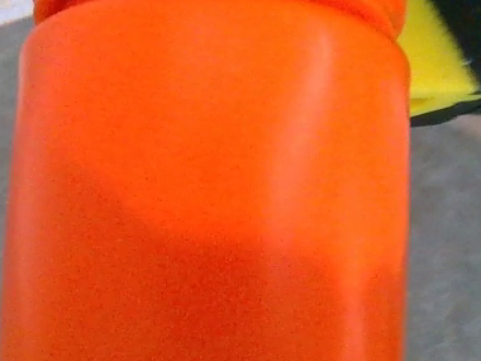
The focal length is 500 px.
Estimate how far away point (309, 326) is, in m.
0.052
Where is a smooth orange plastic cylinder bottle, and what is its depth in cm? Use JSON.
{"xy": [201, 342], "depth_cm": 5.1}
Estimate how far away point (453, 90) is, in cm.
10.0
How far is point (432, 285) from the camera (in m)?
0.389
